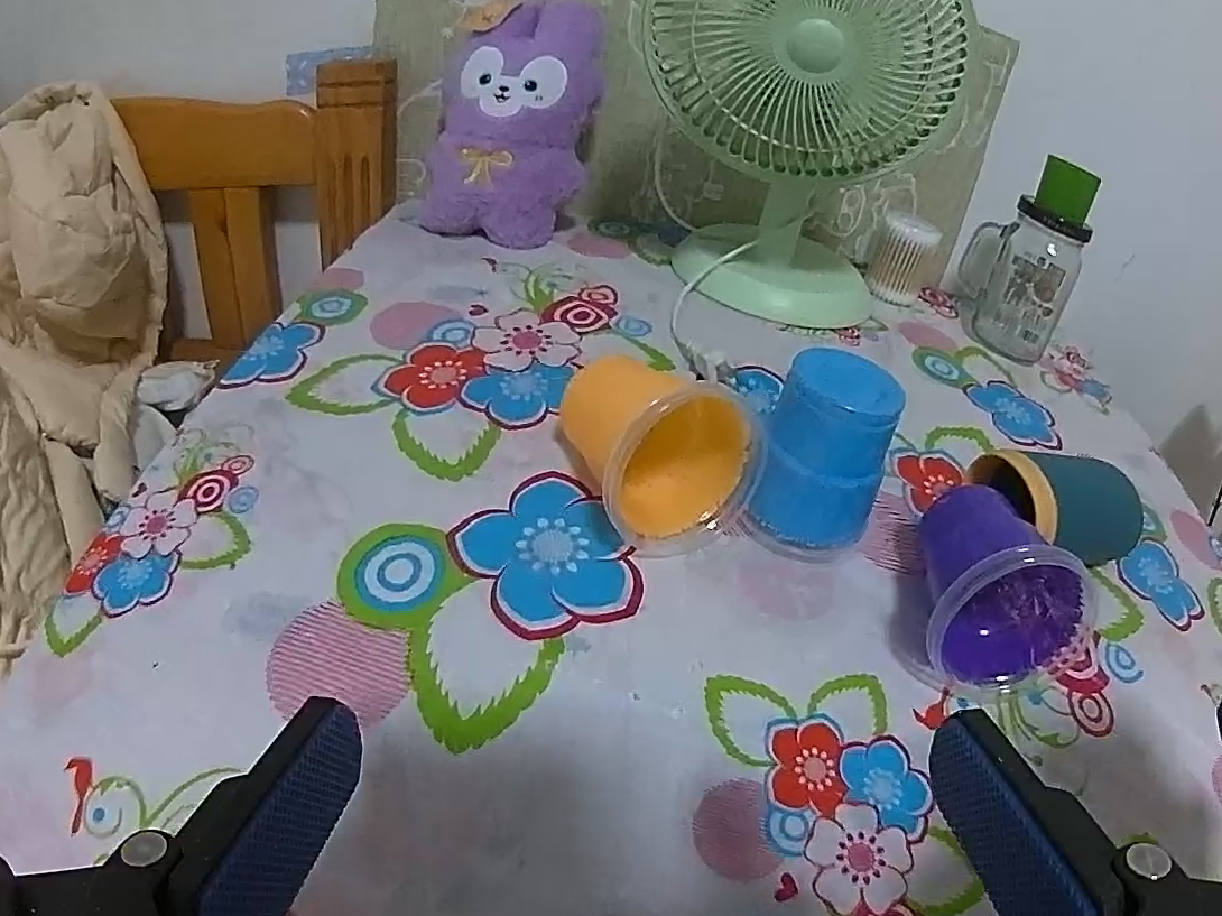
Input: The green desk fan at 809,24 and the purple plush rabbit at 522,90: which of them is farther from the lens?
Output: the purple plush rabbit
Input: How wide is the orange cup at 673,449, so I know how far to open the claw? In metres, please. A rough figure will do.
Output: approx. 0.07m
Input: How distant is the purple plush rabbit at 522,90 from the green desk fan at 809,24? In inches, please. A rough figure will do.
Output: approx. 10in
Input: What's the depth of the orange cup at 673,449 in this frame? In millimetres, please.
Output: approx. 332mm
